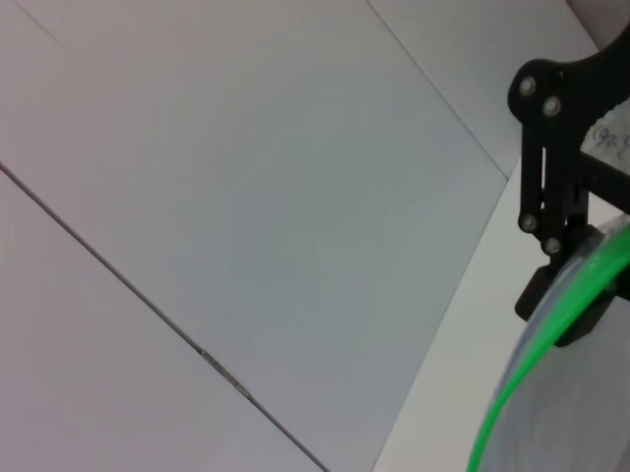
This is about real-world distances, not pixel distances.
(1) How distant is the point at (x=212, y=343) from the point at (x=534, y=100)?
Solution: Approximately 36.1 cm.
(2) How distant is the point at (x=45, y=187) from the point at (x=443, y=358)?
Solution: Approximately 37.6 cm.
(3) How distant is the point at (x=423, y=167) from the point at (x=226, y=293)?
Solution: Approximately 26.0 cm.
(4) i need the depth for the point at (x=541, y=188)
Solution: Maybe 14.9 cm.
